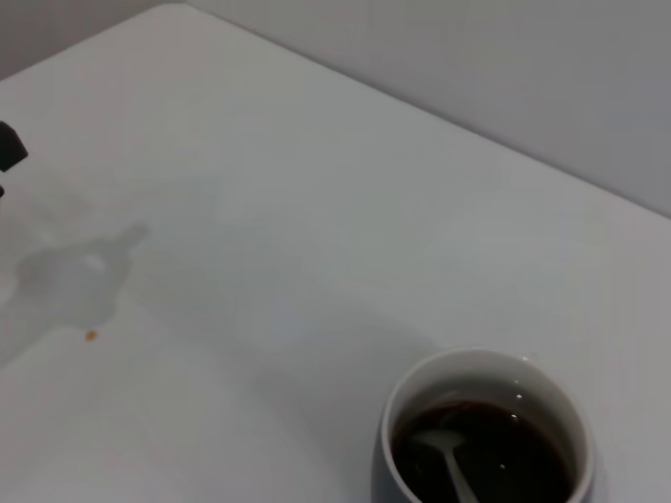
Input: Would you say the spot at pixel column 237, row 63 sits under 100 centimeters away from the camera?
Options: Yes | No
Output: Yes
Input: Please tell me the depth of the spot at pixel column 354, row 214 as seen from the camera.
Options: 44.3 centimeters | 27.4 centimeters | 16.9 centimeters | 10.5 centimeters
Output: 44.3 centimeters
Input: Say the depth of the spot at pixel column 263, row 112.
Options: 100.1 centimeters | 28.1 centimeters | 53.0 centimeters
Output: 53.0 centimeters
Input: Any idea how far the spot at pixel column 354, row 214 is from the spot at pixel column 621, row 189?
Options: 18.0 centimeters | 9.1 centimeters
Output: 18.0 centimeters
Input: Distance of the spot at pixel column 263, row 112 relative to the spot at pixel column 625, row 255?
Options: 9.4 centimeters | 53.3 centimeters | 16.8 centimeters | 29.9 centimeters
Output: 29.9 centimeters
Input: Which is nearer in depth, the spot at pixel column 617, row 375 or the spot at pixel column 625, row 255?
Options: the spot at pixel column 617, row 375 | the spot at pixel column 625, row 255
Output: the spot at pixel column 617, row 375
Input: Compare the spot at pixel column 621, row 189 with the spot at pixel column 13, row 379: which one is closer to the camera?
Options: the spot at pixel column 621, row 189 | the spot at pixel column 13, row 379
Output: the spot at pixel column 13, row 379
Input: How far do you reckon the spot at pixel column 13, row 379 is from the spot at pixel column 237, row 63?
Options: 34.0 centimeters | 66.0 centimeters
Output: 34.0 centimeters
